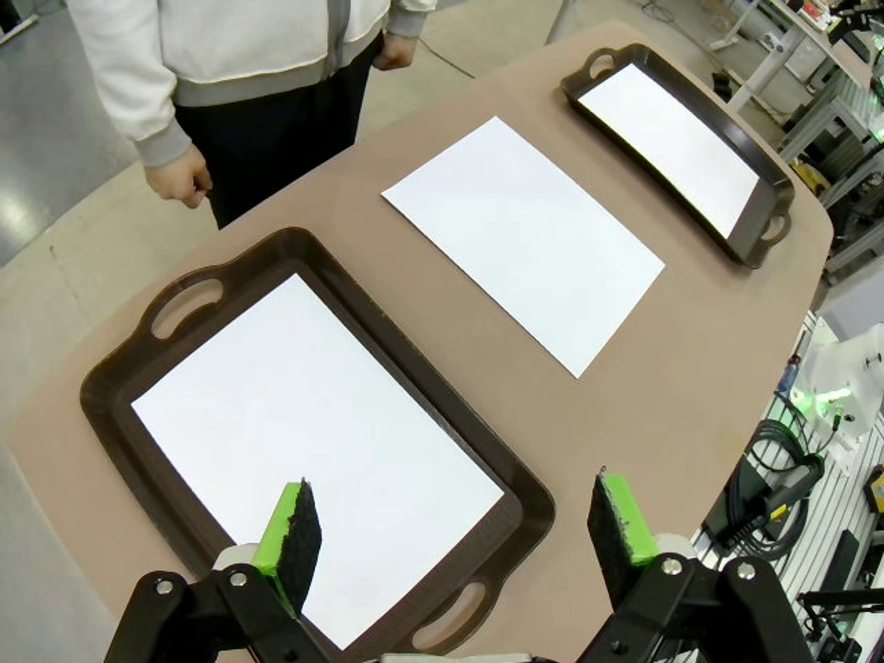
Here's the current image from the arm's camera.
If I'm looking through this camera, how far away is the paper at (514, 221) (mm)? Maybe 566mm.
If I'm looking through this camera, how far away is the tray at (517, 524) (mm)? Maybe 442mm.
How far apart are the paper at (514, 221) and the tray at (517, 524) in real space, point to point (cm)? About 33.3cm, straight-line.
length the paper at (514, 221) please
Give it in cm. 29.5cm or so.
